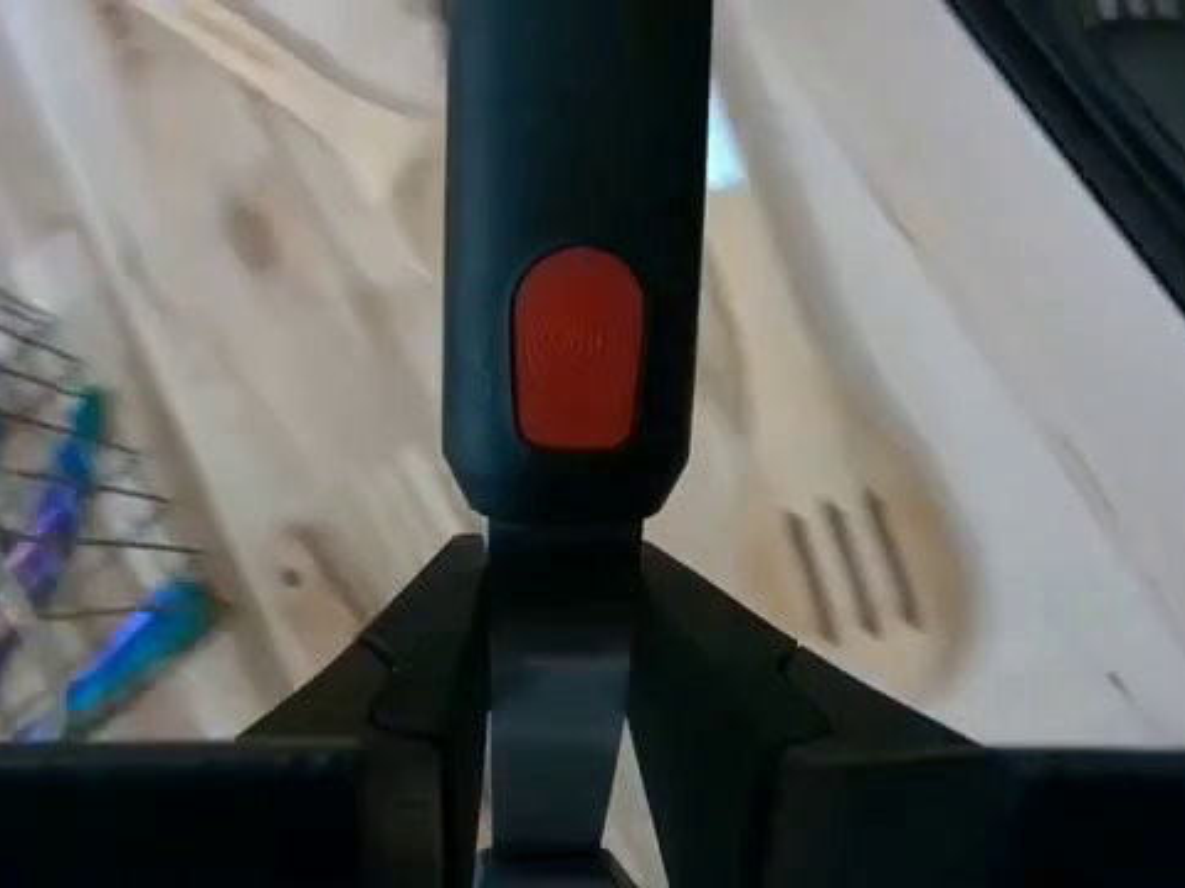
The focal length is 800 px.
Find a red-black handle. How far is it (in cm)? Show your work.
Position in the image: (578, 72)
Edges: (448, 258), (700, 263)
Span in pixels = √((700 − 448)² + (263 − 258)²) = 252 px
True span ≈ 2.5 cm
Depth = focal length × true span ÷ span in pixels = 800 × 2.5 ÷ 252 = 7.9 cm
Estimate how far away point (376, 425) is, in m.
0.309
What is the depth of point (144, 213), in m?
0.347
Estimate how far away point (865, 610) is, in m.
0.257
